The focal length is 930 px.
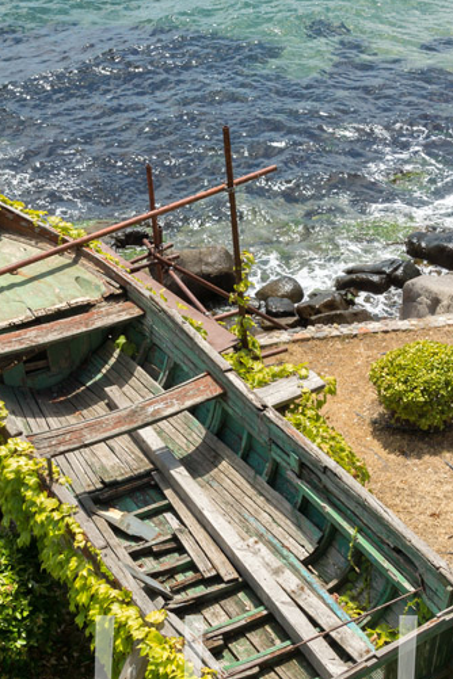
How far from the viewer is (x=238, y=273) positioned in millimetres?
13186

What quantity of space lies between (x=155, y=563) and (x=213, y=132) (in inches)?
692

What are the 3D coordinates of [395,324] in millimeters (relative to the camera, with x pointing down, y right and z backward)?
(-248, 2896, -16091)

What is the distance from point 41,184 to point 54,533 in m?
15.6

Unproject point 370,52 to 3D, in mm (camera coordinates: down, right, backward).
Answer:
(-8792, 4422, -29163)

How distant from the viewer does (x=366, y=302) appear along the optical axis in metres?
19.4

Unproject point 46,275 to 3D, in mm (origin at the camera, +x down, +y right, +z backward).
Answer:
(-865, -2458, -12778)

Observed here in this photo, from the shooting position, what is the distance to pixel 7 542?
9.43 m

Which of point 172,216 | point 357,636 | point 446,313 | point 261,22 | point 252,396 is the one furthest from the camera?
point 261,22

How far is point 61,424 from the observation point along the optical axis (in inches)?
455

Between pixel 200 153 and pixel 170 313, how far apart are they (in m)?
13.4

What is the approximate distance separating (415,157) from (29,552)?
17.9 metres

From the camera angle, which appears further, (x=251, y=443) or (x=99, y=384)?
(x=99, y=384)

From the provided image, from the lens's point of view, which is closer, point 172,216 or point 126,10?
point 172,216

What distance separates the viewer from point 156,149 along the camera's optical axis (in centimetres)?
2416

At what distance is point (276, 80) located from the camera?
27.6 meters

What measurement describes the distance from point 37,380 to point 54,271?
5.21 ft

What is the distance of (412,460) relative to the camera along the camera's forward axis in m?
12.8

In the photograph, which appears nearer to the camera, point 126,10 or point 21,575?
point 21,575

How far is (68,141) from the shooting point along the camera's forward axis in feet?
80.5

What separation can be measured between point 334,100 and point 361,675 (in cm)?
2158

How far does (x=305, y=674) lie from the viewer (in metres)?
7.92

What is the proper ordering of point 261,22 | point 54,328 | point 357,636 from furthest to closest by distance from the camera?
point 261,22 → point 54,328 → point 357,636
